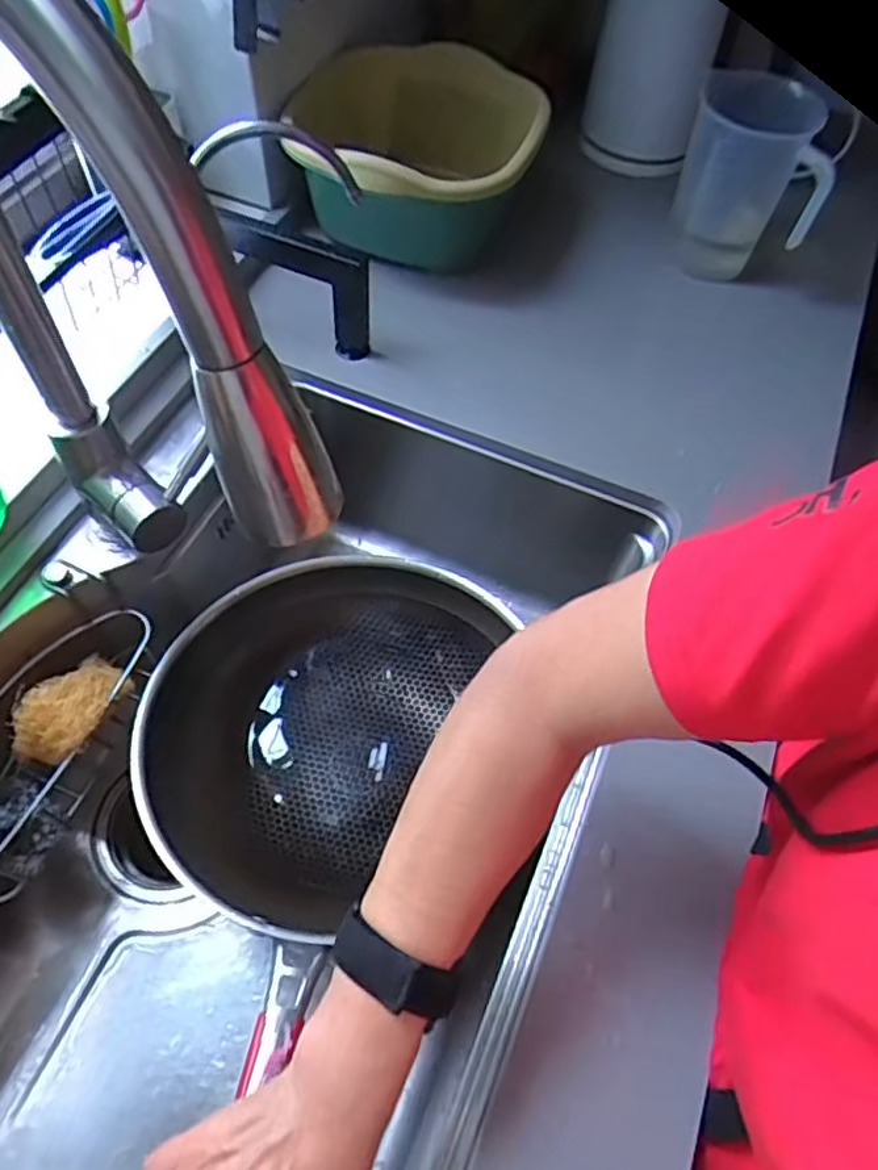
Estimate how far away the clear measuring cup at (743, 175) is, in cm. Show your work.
Opposite edges: (728, 70), (728, 281)
Physical size ≈ 21.9 cm
Apparent size = 281 - 70 = 211 px
Focal length ≈ 740 px
Depth = focal length · physical size / apparent size = 740 · 21.9 / 211 = 76.8 cm
